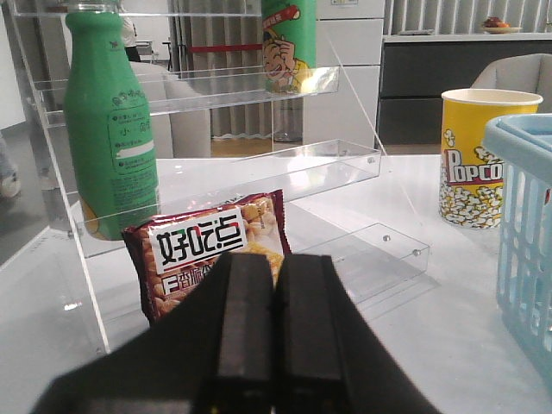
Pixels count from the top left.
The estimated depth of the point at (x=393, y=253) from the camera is 20.9 in.
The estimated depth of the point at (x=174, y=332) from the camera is 3.0 in.
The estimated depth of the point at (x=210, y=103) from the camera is 17.9 in.
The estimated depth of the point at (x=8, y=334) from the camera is 15.9 in.
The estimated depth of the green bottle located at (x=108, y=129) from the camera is 12.9 in.
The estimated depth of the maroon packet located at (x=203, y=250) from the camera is 13.5 in.
